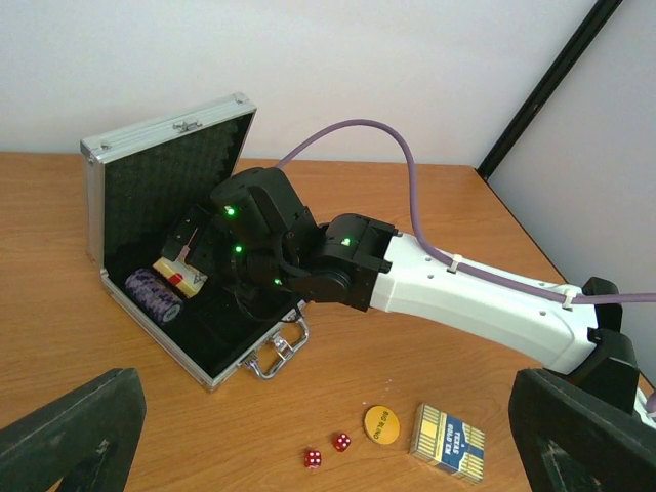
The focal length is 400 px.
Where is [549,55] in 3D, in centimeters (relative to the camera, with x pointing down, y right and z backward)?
(-42.1, 49.4, -86.8)

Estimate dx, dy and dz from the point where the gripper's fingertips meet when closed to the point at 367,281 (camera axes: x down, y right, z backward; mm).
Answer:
(-6, 37, -252)

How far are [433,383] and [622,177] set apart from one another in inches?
23.58

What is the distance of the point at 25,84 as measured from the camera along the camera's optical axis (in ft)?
1.909

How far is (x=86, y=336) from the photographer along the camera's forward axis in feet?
1.581

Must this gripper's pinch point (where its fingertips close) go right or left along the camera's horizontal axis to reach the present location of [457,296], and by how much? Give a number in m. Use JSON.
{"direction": "right", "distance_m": 0.110}

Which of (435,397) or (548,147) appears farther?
(548,147)

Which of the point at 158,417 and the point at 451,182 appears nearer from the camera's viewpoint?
the point at 158,417

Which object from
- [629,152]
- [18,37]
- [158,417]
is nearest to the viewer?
[158,417]

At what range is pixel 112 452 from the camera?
0.083m

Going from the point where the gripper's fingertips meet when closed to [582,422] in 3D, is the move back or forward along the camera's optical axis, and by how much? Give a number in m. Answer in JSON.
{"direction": "back", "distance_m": 0.026}

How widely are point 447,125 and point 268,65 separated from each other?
0.459 metres

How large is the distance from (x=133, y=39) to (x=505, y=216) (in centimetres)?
82.8

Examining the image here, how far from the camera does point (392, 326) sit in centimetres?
62.9

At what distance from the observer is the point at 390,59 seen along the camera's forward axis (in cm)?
74.7

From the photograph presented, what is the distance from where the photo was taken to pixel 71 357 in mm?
462

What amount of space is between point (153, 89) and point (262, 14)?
0.213 metres

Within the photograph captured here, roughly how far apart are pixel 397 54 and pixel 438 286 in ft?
1.868

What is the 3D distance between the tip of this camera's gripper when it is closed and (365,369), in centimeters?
49.3

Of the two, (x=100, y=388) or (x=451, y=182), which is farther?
(x=451, y=182)

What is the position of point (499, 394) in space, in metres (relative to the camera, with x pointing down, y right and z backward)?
(0.221, 0.266, -0.604)

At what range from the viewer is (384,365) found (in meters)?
0.579

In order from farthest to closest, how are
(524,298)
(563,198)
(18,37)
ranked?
1. (563,198)
2. (18,37)
3. (524,298)

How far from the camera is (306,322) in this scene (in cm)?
58.9

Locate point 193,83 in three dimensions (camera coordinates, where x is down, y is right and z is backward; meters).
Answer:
(-0.273, -0.217, -0.660)

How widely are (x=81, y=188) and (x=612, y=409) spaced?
2.366 ft

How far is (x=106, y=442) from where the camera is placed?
0.264 feet
